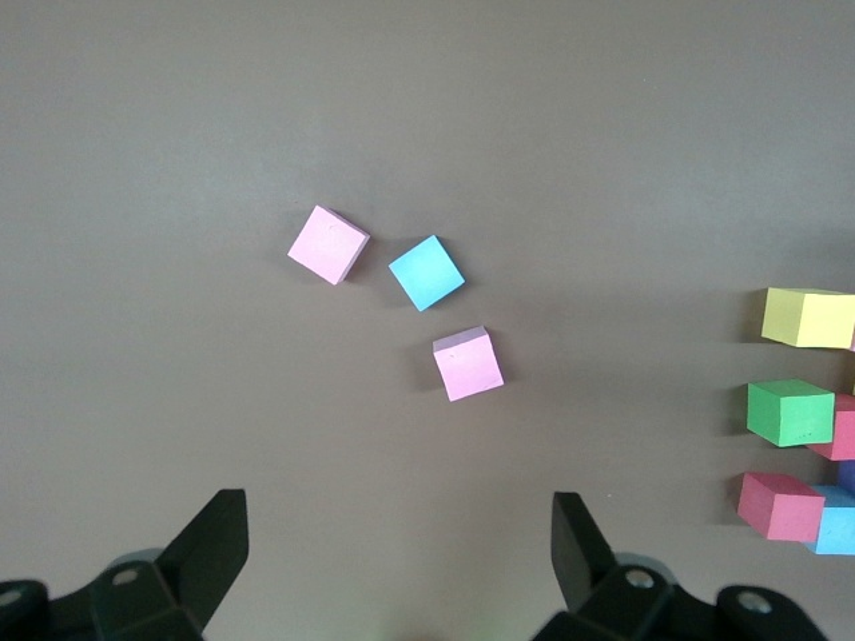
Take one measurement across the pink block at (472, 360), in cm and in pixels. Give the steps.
Physical size ≈ 6.0 cm
Edge pixels: (441, 372), (493, 354)
Size in the image = √((493 − 441)² + (372 − 354)²) = 55 px
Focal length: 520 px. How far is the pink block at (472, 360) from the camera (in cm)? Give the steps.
Depth = focal length × physical size ÷ size in the image = 520 × 6.0 ÷ 55 = 56.7 cm
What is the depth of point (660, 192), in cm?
59.8
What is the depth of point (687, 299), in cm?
62.0
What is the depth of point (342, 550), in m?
0.674
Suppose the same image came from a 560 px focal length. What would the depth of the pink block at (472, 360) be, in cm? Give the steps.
Depth = focal length × physical size ÷ size in the image = 560 × 6.0 ÷ 55 = 61.1 cm
